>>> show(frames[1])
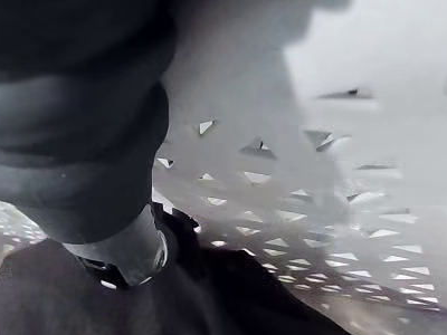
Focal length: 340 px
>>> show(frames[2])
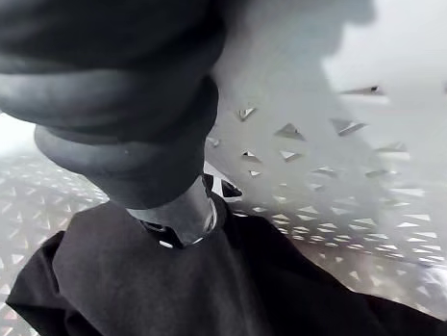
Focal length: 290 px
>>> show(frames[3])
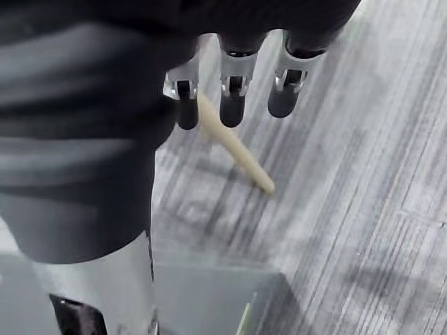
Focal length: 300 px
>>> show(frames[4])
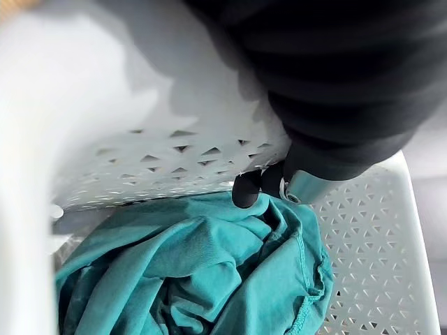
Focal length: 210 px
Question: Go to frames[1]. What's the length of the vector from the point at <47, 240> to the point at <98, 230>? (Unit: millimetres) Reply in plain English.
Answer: The distance from the point at <47, 240> to the point at <98, 230> is 76 millimetres.

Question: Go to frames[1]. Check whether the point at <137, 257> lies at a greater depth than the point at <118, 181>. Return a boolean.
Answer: True

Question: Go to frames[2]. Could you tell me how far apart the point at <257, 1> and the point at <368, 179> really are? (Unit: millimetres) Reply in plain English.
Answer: The Euclidean distance from the point at <257, 1> to the point at <368, 179> measures 68 millimetres.

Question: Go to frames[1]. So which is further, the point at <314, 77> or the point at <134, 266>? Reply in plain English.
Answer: Of the point at <314, 77> and the point at <134, 266>, the more remote from the camera is the point at <134, 266>.

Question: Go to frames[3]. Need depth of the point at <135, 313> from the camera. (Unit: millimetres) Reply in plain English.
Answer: The distance between the camera and the point at <135, 313> comes out to 63 millimetres.

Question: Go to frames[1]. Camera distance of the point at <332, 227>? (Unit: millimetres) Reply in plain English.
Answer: The distance from the camera to the point at <332, 227> is 103 millimetres.

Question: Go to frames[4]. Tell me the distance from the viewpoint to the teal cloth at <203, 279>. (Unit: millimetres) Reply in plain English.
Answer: The teal cloth at <203, 279> appears at a camera distance of 138 millimetres.

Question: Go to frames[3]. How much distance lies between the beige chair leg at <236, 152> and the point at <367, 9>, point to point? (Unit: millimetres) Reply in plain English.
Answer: The Euclidean distance from the beige chair leg at <236, 152> to the point at <367, 9> measures 457 millimetres.

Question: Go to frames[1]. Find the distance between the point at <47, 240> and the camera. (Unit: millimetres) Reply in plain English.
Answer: The image puts the point at <47, 240> at a depth of 129 millimetres.

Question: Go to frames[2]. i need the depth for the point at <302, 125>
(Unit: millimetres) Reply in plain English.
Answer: The point at <302, 125> is at a depth of 77 millimetres.

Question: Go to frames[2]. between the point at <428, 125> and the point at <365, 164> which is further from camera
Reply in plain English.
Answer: Checking the point at <428, 125> against the point at <365, 164>, the farther from the camera turns out to be the point at <365, 164>.

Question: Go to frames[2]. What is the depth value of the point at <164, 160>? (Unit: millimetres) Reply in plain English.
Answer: The scene depth at the point at <164, 160> is 68 millimetres.

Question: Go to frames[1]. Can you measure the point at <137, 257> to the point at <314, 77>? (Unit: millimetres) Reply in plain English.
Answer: The 3D distance between the point at <137, 257> and the point at <314, 77> comes to 61 millimetres.

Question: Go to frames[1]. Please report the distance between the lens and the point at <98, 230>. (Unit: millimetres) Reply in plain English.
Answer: In camera coordinates, the point at <98, 230> has a depth of 70 millimetres.

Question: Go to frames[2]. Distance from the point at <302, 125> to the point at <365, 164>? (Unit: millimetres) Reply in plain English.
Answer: The vector from the point at <365, 164> to the point at <302, 125> has a length of 24 millimetres.

